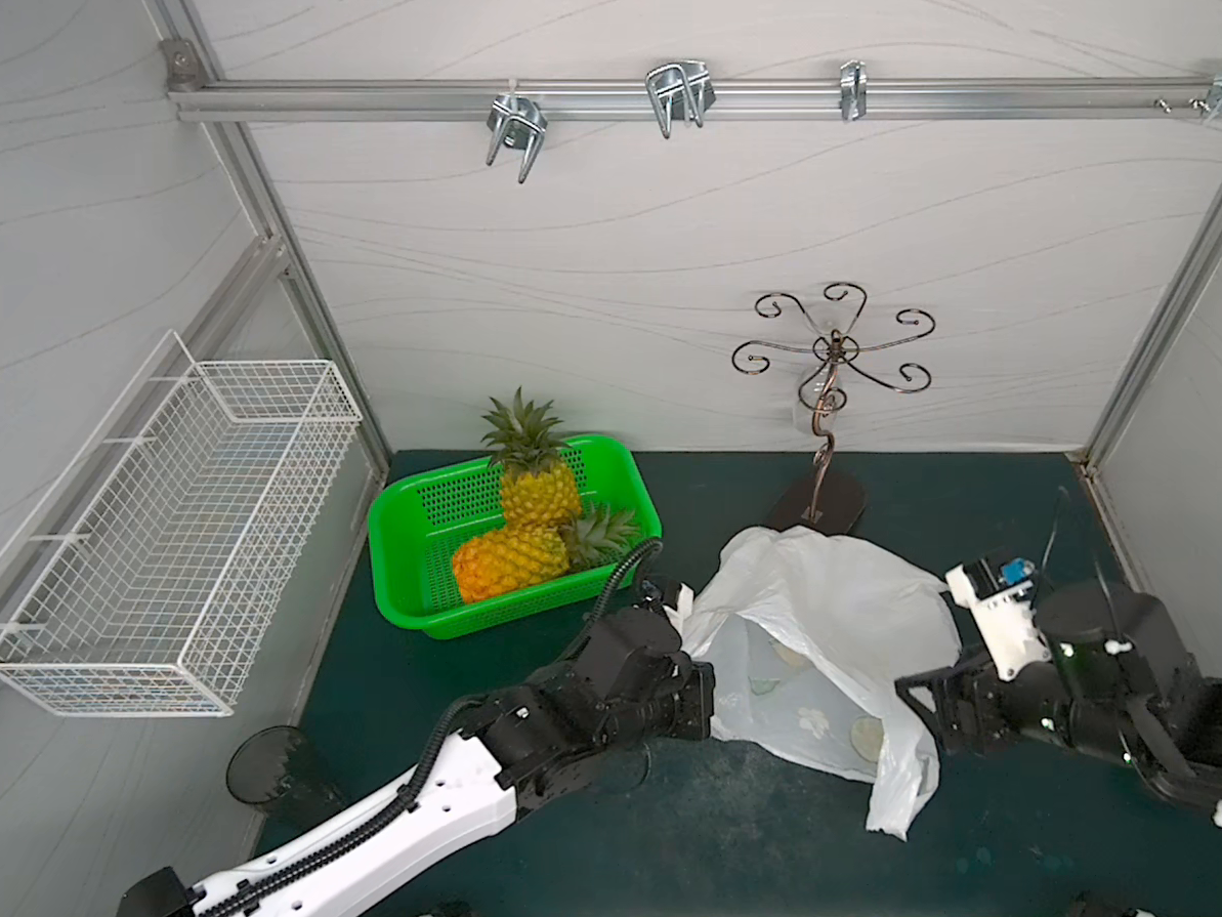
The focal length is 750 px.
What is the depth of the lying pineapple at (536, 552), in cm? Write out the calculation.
True size ≈ 22.3 cm
Edge pixels: (452, 573), (620, 532)
Size in pixels = sqrt((620 - 452)^2 + (573 - 532)^2) = 173 px
Depth = focal length * true size / size in pixels = 750 * 22.3 / 173 = 96.7 cm
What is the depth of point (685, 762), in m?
0.909
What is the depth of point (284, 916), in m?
0.421
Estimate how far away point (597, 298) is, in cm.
104.9
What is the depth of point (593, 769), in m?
0.566
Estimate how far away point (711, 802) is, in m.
0.878
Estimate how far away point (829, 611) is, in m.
0.916
